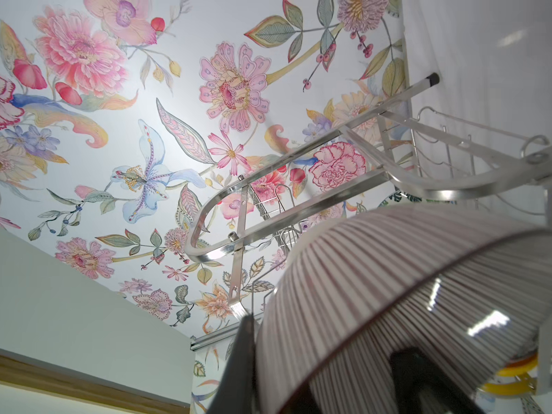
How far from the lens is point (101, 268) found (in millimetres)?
666

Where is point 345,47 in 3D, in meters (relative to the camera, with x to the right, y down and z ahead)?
(0.124, -0.273, 0.419)

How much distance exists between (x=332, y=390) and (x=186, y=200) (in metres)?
0.529

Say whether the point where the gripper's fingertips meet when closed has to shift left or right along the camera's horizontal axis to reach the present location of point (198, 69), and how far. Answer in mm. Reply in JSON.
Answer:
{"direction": "left", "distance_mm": 134}

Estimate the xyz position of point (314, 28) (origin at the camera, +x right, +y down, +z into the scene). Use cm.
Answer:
(6.5, -29.1, 39.5)

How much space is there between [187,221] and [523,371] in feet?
2.058

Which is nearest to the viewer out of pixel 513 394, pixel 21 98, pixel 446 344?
pixel 446 344

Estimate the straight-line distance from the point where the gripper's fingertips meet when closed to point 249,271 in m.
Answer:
0.702

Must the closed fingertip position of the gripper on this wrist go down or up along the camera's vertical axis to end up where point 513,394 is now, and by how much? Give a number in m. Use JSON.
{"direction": "down", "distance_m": 0.170}

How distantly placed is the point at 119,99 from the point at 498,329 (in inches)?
21.42

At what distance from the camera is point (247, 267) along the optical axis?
76.2 centimetres

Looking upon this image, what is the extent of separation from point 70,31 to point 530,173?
0.575 meters

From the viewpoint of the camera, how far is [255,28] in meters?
0.381

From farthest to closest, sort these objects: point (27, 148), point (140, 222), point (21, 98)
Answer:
point (140, 222) → point (27, 148) → point (21, 98)

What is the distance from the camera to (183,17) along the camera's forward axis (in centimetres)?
35.2

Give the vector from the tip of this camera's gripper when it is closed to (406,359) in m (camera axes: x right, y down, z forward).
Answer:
(0.071, 0.023, 0.024)

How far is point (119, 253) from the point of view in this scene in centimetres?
64.0

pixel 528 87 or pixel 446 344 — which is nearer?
pixel 446 344

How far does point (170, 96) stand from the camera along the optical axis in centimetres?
41.9

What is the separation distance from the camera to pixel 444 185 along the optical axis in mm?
187

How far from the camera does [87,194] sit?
0.512m

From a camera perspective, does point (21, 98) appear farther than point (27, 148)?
No

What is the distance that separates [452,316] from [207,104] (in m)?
0.456

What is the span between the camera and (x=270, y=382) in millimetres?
63

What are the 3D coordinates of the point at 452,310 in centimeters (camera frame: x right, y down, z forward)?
(8.5, 4.6, 12.0)

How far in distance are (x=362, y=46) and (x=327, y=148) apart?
19.5cm

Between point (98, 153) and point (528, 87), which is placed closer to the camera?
point (528, 87)
